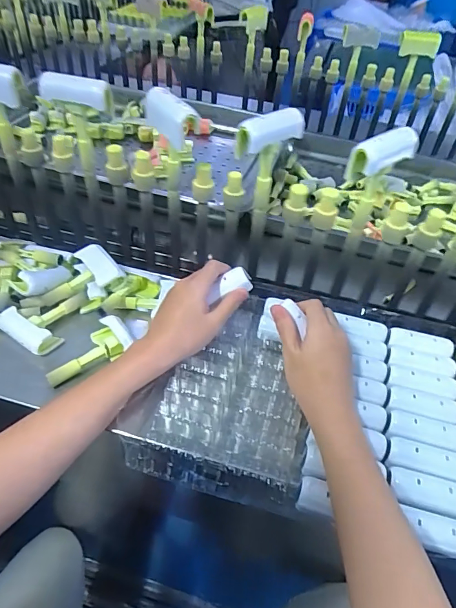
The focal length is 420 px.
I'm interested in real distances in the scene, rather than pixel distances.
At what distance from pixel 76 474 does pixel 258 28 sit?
0.841 m

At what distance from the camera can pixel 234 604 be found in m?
0.972

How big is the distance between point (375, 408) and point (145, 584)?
0.857m

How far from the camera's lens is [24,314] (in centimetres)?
50.5

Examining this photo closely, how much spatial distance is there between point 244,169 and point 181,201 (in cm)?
16.5

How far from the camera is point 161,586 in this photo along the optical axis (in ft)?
3.255

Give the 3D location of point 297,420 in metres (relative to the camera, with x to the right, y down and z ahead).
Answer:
(0.074, 0.124, 0.442)

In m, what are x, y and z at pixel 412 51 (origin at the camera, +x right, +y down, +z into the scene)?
(0.358, -0.488, 0.808)

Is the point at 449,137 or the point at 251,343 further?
the point at 449,137

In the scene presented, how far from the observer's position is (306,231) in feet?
2.191

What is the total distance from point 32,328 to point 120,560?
802 millimetres

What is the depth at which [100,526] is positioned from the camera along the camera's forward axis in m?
0.666

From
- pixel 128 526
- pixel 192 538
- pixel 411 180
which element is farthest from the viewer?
pixel 192 538

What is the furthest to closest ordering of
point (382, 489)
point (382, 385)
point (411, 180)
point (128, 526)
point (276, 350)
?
point (411, 180)
point (128, 526)
point (276, 350)
point (382, 385)
point (382, 489)

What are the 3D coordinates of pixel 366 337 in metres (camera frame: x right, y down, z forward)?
(0.172, 0.041, 0.515)

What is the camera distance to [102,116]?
441 mm

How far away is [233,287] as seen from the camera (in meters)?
0.492

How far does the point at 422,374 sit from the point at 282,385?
6.46 inches

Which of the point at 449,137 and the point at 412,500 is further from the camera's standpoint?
the point at 449,137

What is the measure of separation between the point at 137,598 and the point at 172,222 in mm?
899

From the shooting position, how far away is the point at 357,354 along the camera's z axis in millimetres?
485

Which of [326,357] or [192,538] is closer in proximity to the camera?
[326,357]

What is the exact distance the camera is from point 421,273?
0.660 meters
